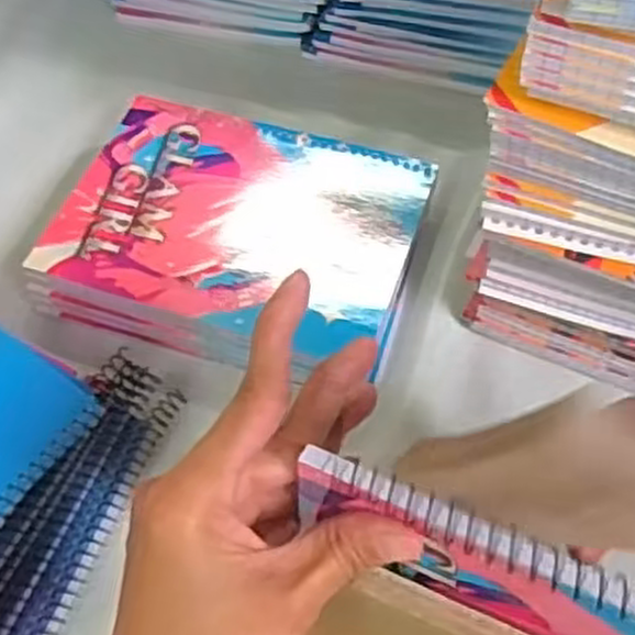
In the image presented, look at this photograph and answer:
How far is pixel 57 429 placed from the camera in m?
0.379

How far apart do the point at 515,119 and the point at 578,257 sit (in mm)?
72

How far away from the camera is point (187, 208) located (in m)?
0.498

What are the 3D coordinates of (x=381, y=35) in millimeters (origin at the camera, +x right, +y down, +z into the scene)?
(44, -192, 581)

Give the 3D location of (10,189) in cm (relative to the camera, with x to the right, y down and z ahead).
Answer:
(-20.3, -8.4, 55.2)

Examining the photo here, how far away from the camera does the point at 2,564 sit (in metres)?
0.384

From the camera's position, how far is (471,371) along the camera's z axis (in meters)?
0.476

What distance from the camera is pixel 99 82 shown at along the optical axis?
59.8 cm

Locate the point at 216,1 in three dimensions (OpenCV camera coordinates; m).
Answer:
(-0.074, -0.234, 0.621)

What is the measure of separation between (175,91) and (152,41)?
5.9 cm

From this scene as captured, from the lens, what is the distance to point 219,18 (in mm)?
629

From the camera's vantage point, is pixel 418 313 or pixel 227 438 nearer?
pixel 227 438

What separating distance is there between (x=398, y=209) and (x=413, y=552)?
0.842 feet

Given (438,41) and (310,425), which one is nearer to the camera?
(310,425)

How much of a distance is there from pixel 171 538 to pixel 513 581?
11.2 centimetres

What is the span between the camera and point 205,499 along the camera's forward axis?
0.269 metres

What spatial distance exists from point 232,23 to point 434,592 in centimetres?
46.4

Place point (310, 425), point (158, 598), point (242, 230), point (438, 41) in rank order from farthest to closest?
point (438, 41) → point (242, 230) → point (310, 425) → point (158, 598)

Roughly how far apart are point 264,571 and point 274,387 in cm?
5.6

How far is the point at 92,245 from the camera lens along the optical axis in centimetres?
47.9

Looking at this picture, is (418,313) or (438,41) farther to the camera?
(438,41)

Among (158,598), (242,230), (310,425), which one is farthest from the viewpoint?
(242,230)

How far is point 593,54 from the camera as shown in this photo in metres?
0.306
